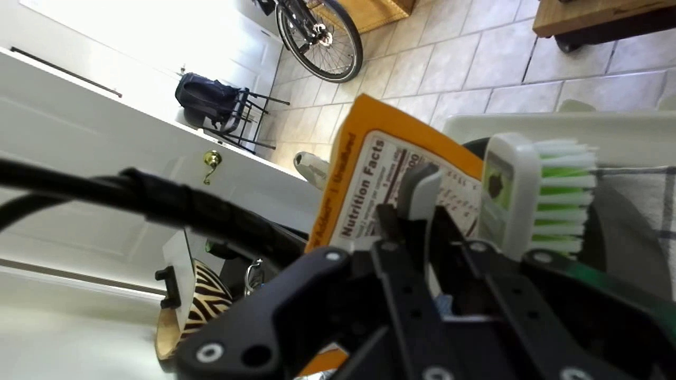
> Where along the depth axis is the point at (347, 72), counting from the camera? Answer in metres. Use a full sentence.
The photo places the point at (347, 72) at a depth of 2.63 m.
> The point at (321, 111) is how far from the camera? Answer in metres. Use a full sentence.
The point at (321, 111) has a depth from the camera of 2.87 m.
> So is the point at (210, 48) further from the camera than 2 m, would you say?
yes
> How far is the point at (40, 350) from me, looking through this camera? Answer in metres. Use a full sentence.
Judging by eye, the point at (40, 350) is 1.01 m from the camera.
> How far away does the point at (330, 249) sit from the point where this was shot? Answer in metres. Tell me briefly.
The point at (330, 249) sits 0.12 m from the camera.
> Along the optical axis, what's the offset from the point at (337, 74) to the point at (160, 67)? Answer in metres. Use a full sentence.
The depth of the point at (160, 67) exceeds that of the point at (337, 74) by 0.58 m.
